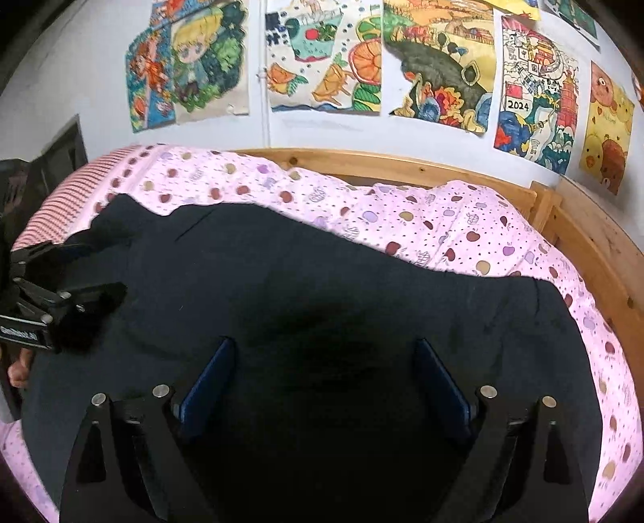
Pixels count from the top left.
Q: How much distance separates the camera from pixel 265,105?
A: 49.4 centimetres, roughly.
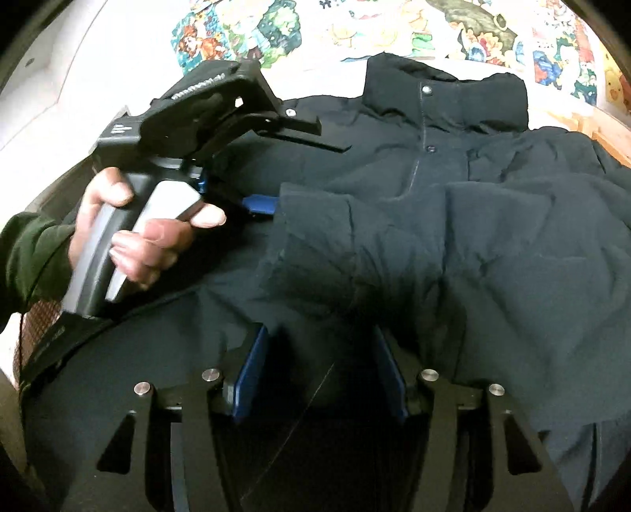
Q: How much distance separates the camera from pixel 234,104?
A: 11.0 centimetres, roughly.
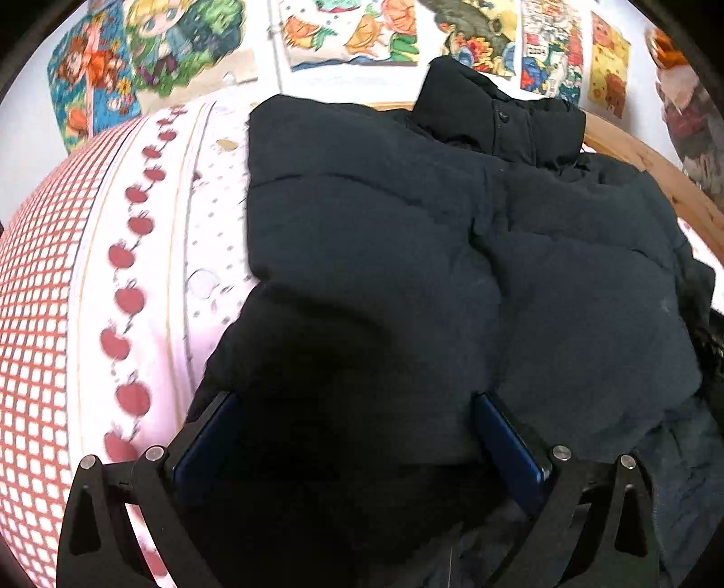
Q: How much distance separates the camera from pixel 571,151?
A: 22.0 centimetres, roughly.
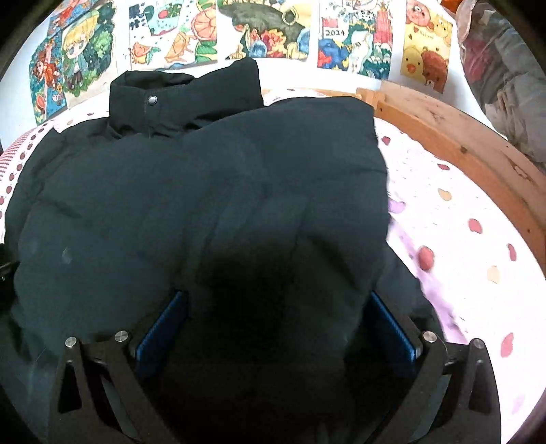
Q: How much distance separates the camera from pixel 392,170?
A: 19.1 centimetres, roughly.
